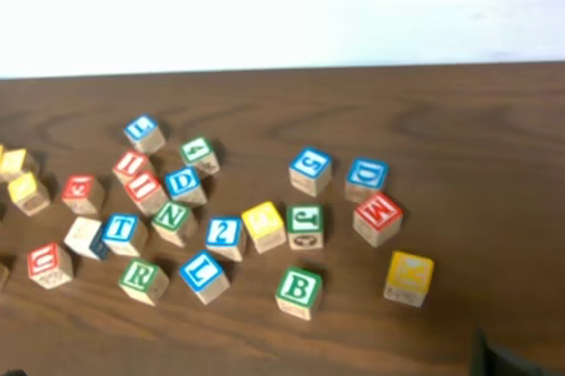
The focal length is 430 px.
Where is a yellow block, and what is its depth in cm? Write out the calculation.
Position in the image: (262, 218)
Edges: (248, 227), (277, 212)
Apparent size = √((277 − 248)² + (227 − 212)²) = 33 px
True size ≈ 3.0 cm
Distance from the camera = focal length × true size ÷ apparent size = 430 × 3.0 ÷ 33 = 39.1 cm
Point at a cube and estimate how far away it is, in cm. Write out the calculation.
Position in the image: (204, 274)
Edges: (192, 259), (218, 294)
Apparent size = √((218 − 192)² + (294 − 259)²) = 44 px
True size ≈ 3.9 cm
Distance from the camera = focal length × true size ÷ apparent size = 430 × 3.9 ÷ 44 = 38.1 cm
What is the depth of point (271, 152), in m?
0.469
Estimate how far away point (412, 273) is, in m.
0.340
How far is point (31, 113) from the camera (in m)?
0.587
